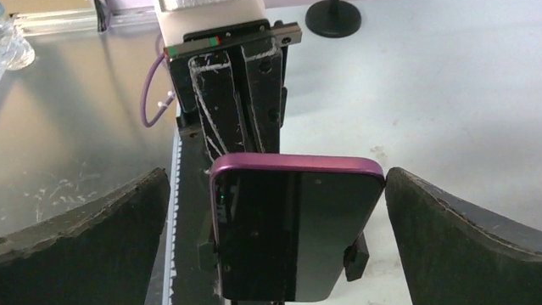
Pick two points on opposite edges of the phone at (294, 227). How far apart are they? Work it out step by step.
Real size ~ 7.0 cm
Edge pixels: (214, 227), (363, 227)
Apparent size = 363 - 214 = 149 px
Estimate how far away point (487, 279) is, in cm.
7.5
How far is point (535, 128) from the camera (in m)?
0.559
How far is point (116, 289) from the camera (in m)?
0.102
